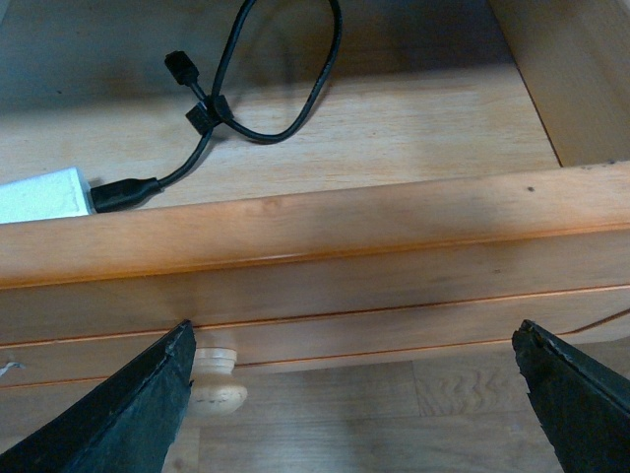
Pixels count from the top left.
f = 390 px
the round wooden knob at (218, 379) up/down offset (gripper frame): 1.1 in down
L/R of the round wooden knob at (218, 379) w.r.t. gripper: Left
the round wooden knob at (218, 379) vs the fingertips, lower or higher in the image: Lower
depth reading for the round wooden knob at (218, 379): 4.8 in
